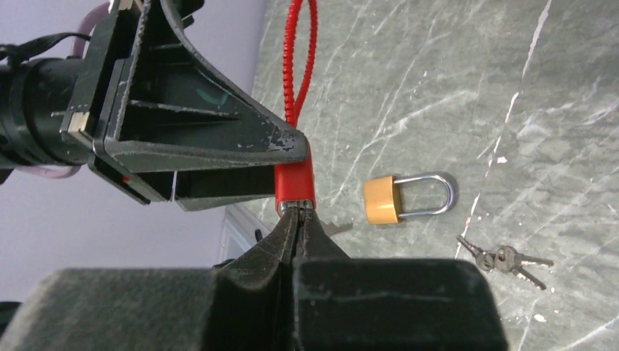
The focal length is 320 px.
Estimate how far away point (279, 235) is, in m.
0.106
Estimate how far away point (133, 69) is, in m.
0.140
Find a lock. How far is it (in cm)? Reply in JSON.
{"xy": [385, 212], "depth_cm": 38.4}
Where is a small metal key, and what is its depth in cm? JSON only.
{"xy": [510, 259], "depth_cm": 29.0}
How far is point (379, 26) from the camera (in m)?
0.412
